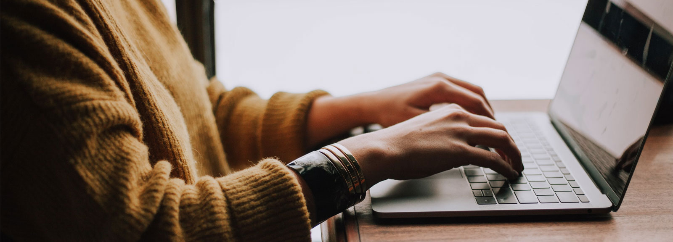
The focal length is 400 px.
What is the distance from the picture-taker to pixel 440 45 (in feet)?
4.04

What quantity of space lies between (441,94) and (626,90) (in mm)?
258

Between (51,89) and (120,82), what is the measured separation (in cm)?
8

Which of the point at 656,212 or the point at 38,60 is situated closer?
the point at 38,60

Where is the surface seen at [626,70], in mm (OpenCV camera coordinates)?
(400, -70, 558)

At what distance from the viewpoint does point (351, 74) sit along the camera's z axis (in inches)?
50.9

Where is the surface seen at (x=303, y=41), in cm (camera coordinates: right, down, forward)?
(-10, -25, 126)

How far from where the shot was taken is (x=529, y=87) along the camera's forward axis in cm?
125

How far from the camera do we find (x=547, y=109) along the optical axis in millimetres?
880

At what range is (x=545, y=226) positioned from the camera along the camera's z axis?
0.47 m

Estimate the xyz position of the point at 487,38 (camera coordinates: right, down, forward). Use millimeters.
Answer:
(452, -246, 1208)

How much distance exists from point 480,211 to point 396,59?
2.77ft

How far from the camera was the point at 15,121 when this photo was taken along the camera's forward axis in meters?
0.37

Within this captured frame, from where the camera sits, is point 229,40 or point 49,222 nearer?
point 49,222

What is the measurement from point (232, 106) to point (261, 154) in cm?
12

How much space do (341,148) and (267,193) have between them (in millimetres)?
117

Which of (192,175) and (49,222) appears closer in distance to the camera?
(49,222)

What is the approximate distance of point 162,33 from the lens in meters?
0.70

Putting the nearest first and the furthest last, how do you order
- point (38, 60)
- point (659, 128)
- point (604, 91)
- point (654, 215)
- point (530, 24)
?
point (38, 60), point (654, 215), point (604, 91), point (659, 128), point (530, 24)

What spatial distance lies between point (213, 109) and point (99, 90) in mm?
402

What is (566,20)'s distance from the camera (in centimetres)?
119

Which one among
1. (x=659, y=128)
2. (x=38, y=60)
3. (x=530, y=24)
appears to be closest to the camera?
(x=38, y=60)

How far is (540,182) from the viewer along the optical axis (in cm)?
55
